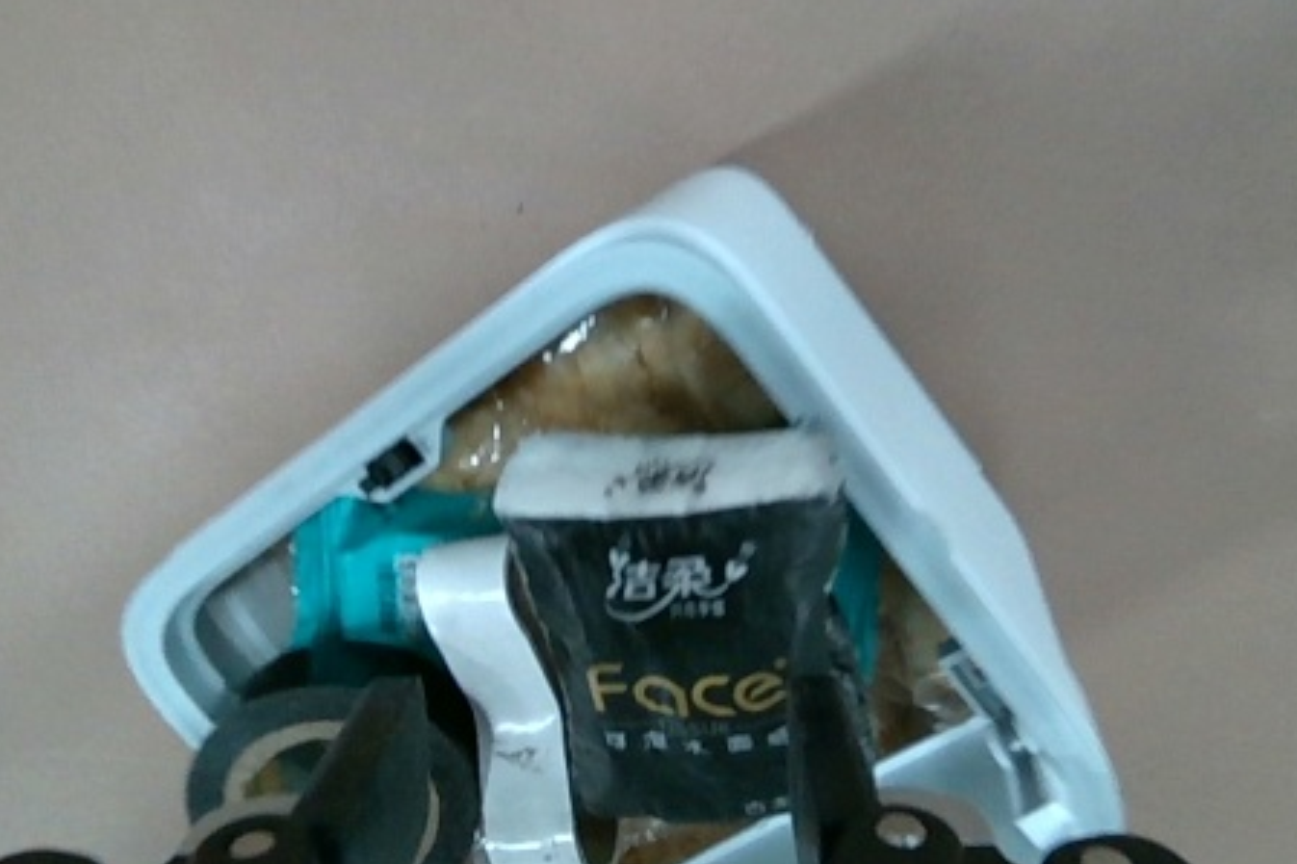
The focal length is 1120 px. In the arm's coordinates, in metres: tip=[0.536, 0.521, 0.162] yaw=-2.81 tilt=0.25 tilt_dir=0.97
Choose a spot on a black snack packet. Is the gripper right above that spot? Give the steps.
Black snack packet: at (686, 637)
Where the gripper would land: (617, 696)
Offset right in the image ≈ 0.011 m
Offset up in the image ≈ 0.012 m
Image right, in the arm's axes = (cos(yaw), sin(yaw)) = (cos(-2.81), sin(-2.81)) = (-0.946, -0.326)
Image up, in the arm's axes = (-sin(yaw), cos(yaw)) = (0.326, -0.946)
Move = offset right * image right + offset up * image up = 0.011 * (-0.946, -0.326) + 0.012 * (0.326, -0.946) = (-0.006, -0.015) m
Target = tip + move = (0.536, 0.521) + (-0.006, -0.015) = (0.530, 0.506) m
Length of the move = sqrt((-0.006)^2 + (-0.015)^2) = 0.016 m
Lined up (within 0.02 m)? 0.016 < 0.02, so yes
